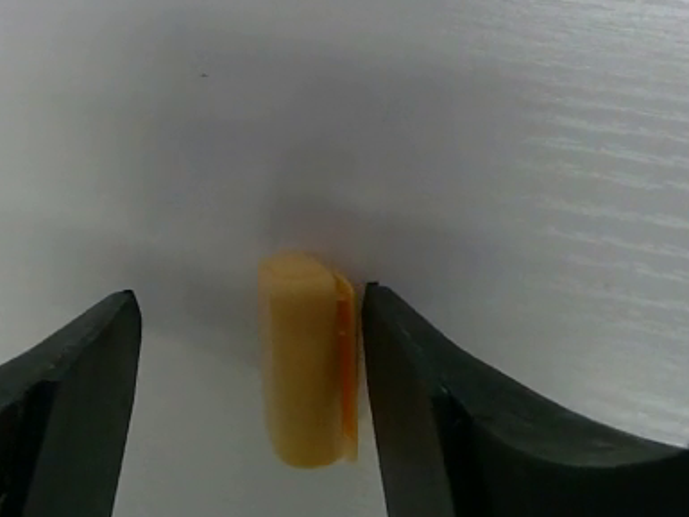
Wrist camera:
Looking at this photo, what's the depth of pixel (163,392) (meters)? 0.168 m.
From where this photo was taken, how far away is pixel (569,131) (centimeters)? 13.6 cm.
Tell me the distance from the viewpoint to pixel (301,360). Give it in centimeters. 14.6 cm.
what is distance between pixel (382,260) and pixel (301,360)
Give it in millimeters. 27 mm.
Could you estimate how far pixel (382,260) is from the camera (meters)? 0.150 m.
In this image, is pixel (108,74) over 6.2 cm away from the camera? Yes.
